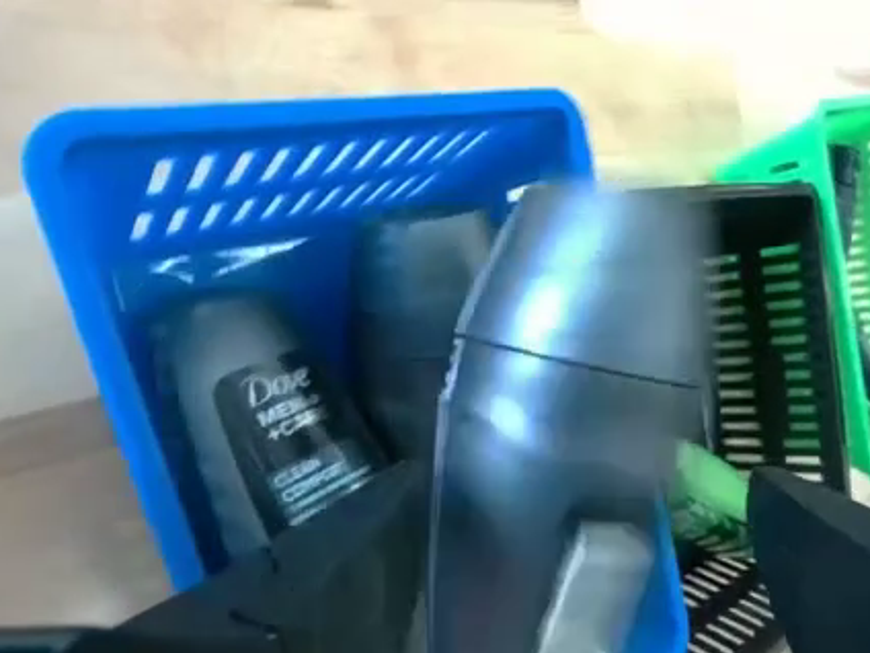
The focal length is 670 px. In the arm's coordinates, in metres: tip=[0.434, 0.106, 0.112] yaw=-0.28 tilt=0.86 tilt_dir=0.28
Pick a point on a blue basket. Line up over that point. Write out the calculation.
Blue basket: pixel (93, 196)
Where the gripper would land: (503, 483)
Error right in the image ≈ -0.063 m
Error up in the image ≈ 0.048 m
Image right, in the arm's axes = (cos(yaw), sin(yaw)) = (cos(-0.28), sin(-0.28)) = (0.961, -0.276)
Image up, in the arm's axes = (-sin(yaw), cos(yaw)) = (0.276, 0.961)
Move = error right × image right + error up × image up = -0.063 × (0.961, -0.276) + 0.048 × (0.276, 0.961) = (-0.047, 0.064) m
Target = tip + move = (0.434, 0.106) + (-0.047, 0.064) = (0.387, 0.170) m
Distance to move = √((-0.047)² + 0.064²) = 0.079 m
Lined up already (within 0.02 m)? 0.079 ≥ 0.02, so no
